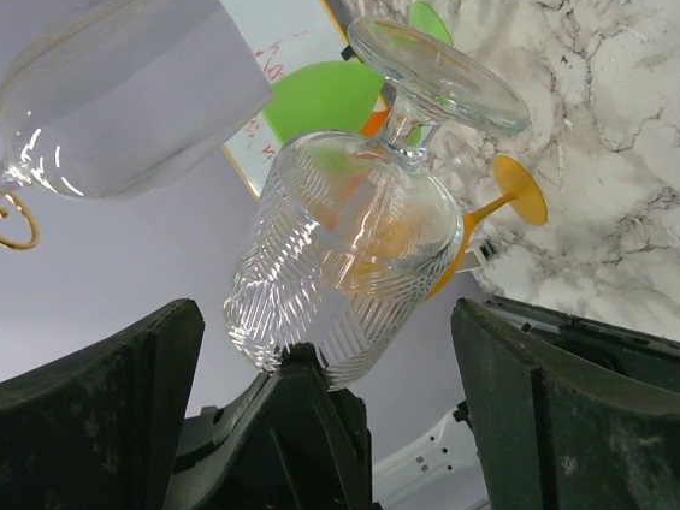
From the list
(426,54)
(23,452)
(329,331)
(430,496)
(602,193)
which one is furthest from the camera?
(430,496)

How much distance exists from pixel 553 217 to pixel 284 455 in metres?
0.325

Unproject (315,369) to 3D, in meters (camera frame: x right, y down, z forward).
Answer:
(-0.008, 0.039, 0.162)

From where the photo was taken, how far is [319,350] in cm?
15.9

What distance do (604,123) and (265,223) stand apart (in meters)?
0.230

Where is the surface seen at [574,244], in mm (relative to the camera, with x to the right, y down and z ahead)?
(199, -9, 397)

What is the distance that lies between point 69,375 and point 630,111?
282 mm

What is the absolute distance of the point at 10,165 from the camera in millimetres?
175

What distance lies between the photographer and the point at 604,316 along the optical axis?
42.3 cm

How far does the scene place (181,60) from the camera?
15.8cm

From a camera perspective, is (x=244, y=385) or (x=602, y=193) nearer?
(x=602, y=193)

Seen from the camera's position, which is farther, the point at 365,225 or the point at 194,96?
the point at 194,96

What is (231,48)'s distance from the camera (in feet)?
0.531

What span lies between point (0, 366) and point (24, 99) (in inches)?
35.62

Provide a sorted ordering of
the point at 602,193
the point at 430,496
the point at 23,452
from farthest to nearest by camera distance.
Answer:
1. the point at 430,496
2. the point at 602,193
3. the point at 23,452

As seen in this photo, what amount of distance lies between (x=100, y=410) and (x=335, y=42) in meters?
0.600

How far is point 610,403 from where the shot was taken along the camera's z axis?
6.5cm

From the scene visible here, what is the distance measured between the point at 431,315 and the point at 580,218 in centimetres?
50.0

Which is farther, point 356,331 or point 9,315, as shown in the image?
point 9,315

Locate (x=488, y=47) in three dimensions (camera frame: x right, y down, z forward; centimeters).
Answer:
(11.0, -15.4, 34.5)

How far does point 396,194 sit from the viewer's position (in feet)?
0.451

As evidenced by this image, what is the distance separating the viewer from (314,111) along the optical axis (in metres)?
0.390

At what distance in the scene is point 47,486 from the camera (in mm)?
73
